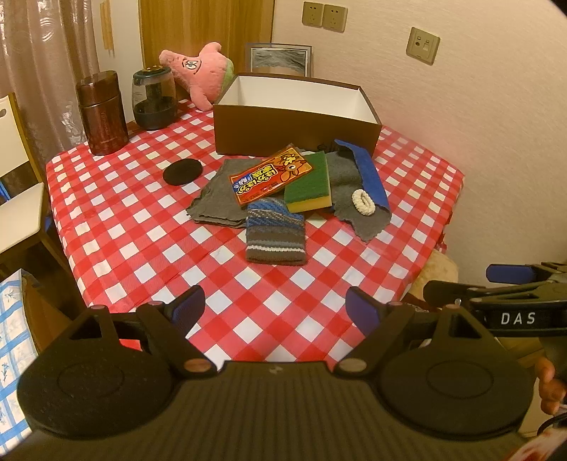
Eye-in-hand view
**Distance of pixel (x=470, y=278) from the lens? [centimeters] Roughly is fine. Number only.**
74

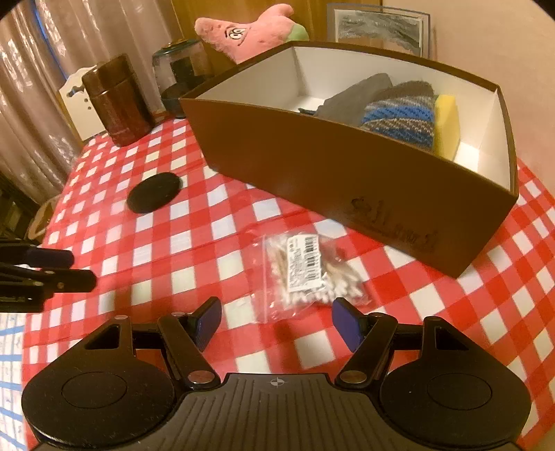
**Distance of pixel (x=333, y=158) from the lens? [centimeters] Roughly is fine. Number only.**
19

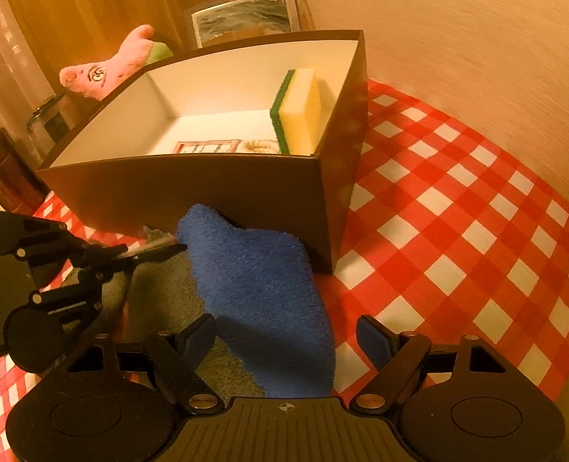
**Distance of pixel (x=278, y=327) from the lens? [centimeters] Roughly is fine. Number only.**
16

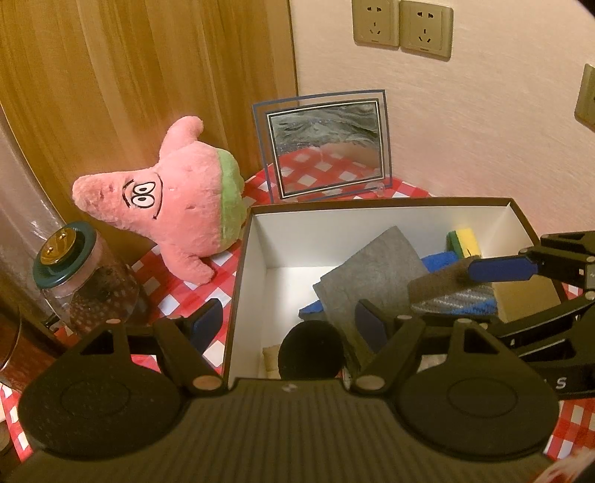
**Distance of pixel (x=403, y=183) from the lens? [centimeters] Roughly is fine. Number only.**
48

